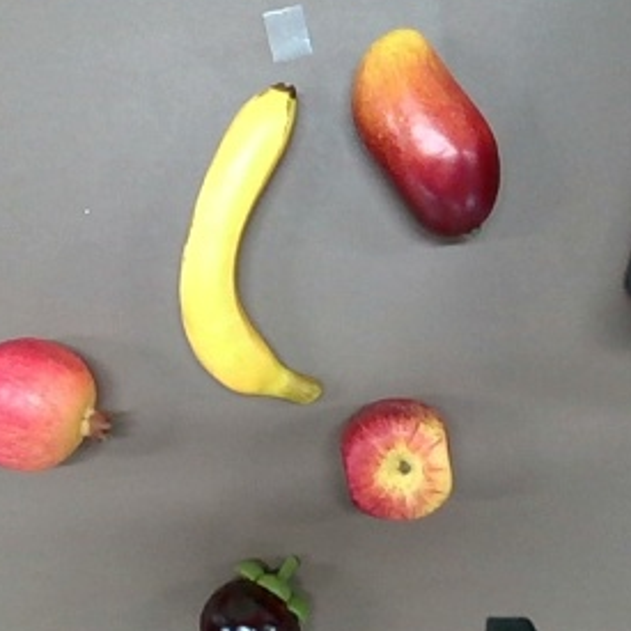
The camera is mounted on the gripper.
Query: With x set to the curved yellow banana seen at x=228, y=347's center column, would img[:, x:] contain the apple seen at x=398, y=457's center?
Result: yes
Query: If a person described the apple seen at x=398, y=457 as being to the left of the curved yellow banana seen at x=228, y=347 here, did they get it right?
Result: no
